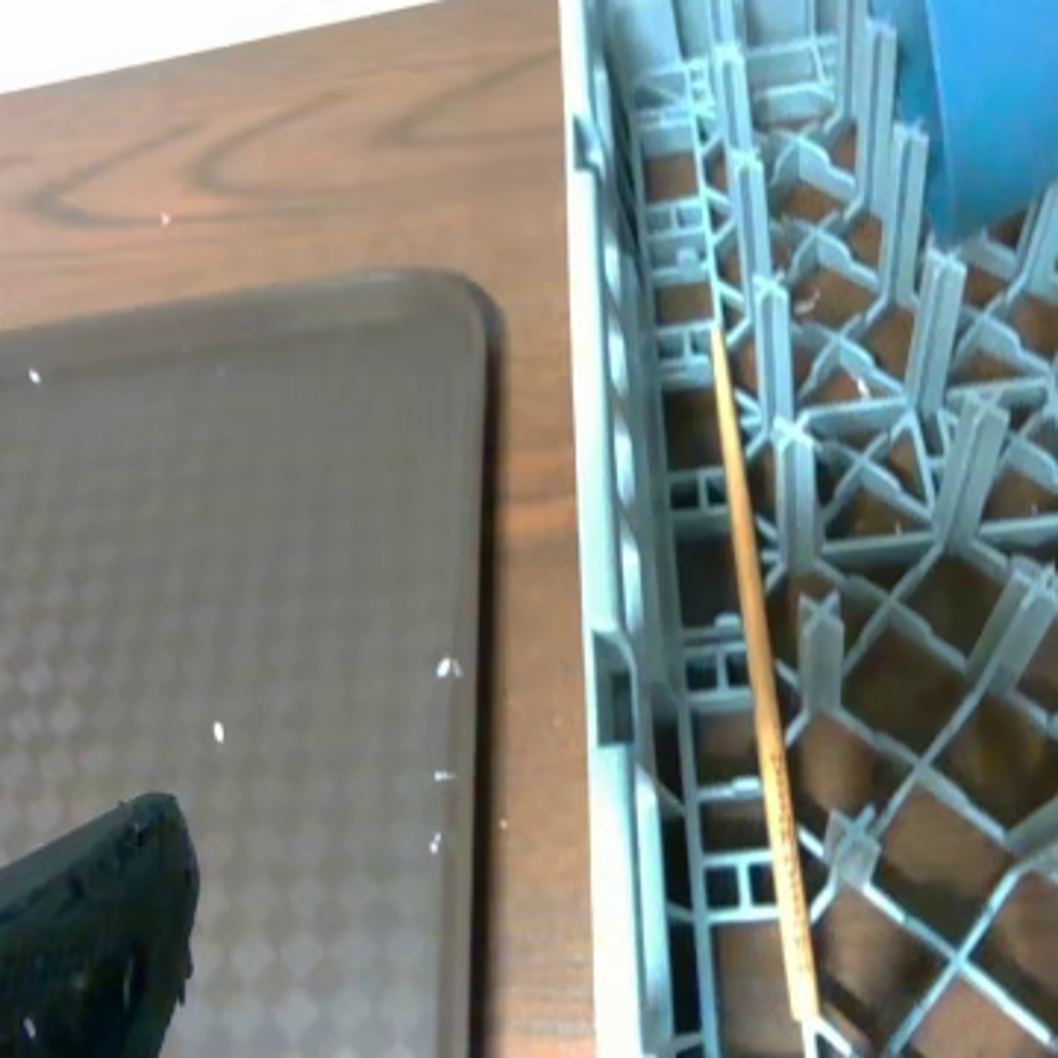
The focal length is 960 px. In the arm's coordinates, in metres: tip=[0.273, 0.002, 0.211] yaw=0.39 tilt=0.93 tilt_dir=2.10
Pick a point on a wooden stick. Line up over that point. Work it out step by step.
Wooden stick: at (774, 753)
Spot straight below the gripper: (771, 978)
Offset right in the picture: about 0.005 m
Offset up in the picture: about 0.062 m
Picture right, in the arm's axes = (cos(yaw), sin(yaw)) = (cos(0.39), sin(0.39)) = (0.925, 0.380)
Picture up, in the arm's axes = (-sin(yaw), cos(yaw)) = (-0.380, 0.925)
Move = offset right * picture right + offset up * picture up = 0.005 * (0.925, 0.380) + 0.062 * (-0.380, 0.925) = (-0.019, 0.059) m
Target = tip + move = (0.273, 0.002) + (-0.019, 0.059) = (0.254, 0.061) m
Length of the move = sqrt((-0.019)^2 + 0.059^2) = 0.062 m
Lined up before the move (within 0.02 m)? 0.062 >= 0.02, so no
